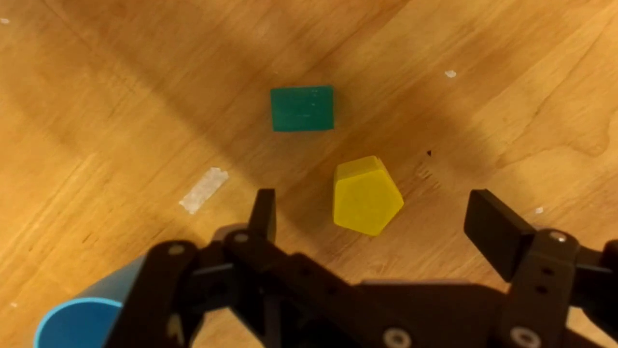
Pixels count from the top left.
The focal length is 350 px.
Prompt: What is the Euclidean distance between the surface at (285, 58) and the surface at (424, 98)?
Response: 8.9 centimetres

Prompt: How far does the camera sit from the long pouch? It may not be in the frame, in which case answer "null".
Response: null

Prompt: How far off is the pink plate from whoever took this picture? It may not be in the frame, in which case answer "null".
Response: null

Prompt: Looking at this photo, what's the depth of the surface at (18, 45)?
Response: 23.1 centimetres

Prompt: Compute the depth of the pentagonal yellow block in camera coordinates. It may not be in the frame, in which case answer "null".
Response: 19.4 centimetres

